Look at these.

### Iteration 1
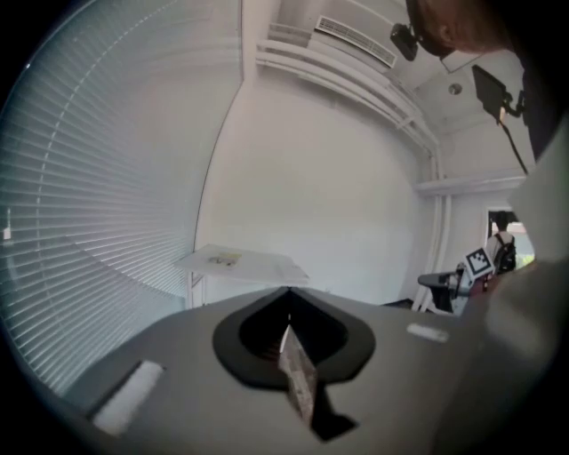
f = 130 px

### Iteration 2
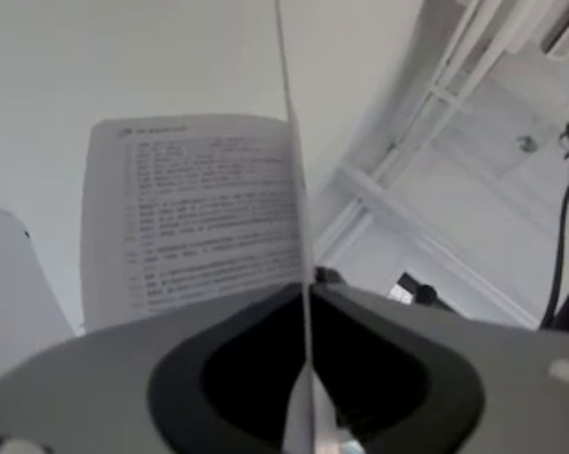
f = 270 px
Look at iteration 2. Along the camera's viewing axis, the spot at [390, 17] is 0.884 m out.
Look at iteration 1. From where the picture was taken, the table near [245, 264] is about 0.858 m away.
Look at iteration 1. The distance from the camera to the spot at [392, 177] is 1.343 m.
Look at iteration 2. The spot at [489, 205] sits 2.204 m from the camera.
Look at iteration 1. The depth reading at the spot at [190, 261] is 0.708 m.
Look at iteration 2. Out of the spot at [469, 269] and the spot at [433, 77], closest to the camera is the spot at [433, 77].
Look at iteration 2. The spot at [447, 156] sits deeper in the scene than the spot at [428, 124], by 0.412 m.
